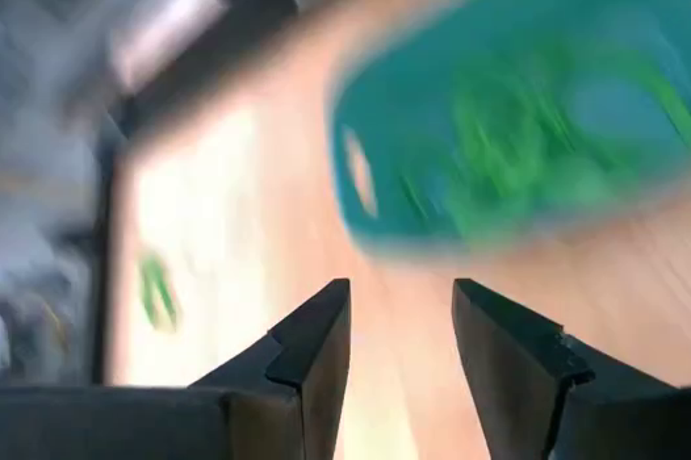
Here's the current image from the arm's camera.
Suppose the left side of the image were blacked out. Would the part of the teal basket at (551, 103) be hidden? Answer: No.
Which side edge, right or left, would the teal-green basket at (656, 20) leave the frame through if it took the shortest horizontal path out? Answer: Right.
For the part of the teal basket at (551, 103) to be kept by the crop, which half of the frame should be trimmed off, left or right? Answer: Left.
